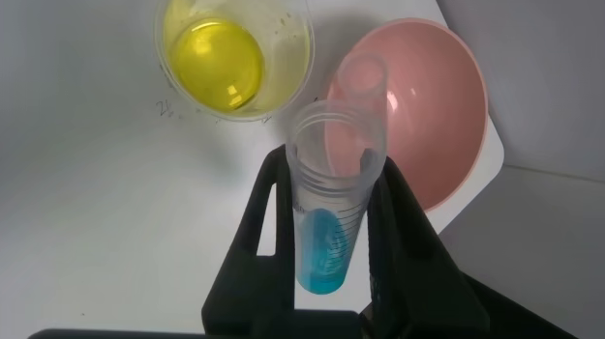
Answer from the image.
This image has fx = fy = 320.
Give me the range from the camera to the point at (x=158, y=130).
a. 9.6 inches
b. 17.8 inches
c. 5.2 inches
a
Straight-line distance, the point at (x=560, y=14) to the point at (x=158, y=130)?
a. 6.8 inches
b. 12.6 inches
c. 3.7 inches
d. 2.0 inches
b
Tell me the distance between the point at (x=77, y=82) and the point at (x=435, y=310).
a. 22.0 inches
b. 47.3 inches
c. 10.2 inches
c
